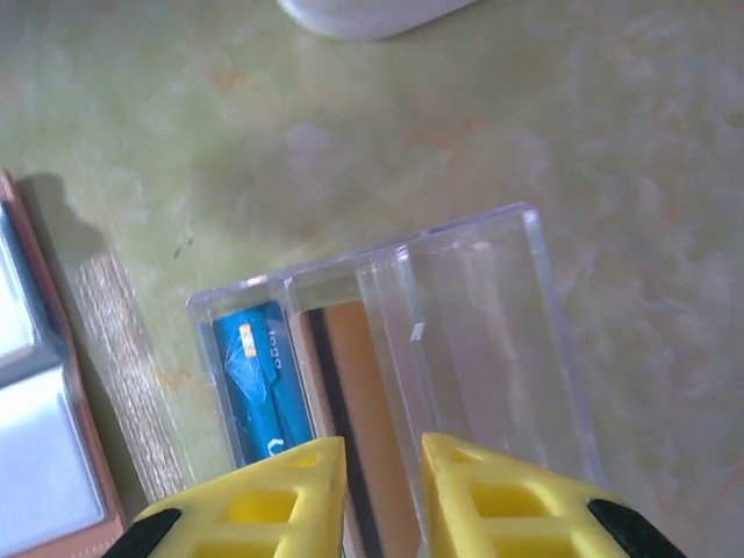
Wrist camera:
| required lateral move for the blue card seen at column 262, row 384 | Left. |
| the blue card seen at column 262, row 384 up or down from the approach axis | Down. |
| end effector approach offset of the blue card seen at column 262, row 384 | 5.1 cm. |
